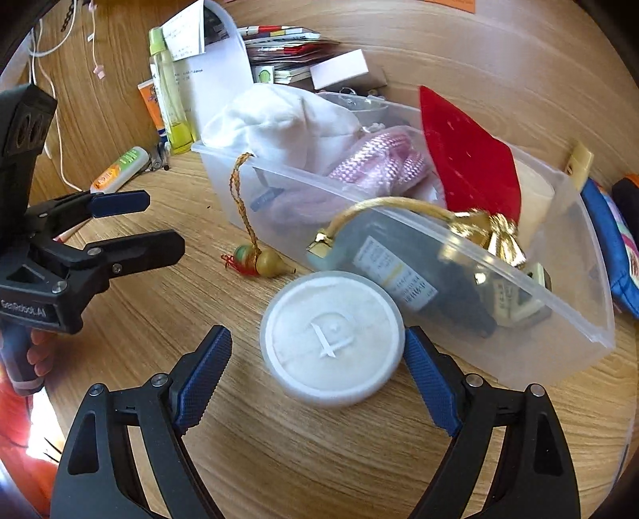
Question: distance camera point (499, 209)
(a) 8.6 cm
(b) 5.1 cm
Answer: a

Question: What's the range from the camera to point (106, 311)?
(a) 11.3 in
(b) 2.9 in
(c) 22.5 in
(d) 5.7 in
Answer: d

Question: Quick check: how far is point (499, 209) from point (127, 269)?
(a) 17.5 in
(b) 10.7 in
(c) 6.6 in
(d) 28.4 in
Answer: c

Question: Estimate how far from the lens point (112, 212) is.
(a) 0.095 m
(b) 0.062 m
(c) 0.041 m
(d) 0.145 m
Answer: d

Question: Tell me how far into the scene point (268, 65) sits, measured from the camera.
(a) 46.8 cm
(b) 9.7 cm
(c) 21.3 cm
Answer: c

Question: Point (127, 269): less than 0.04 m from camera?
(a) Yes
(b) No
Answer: b

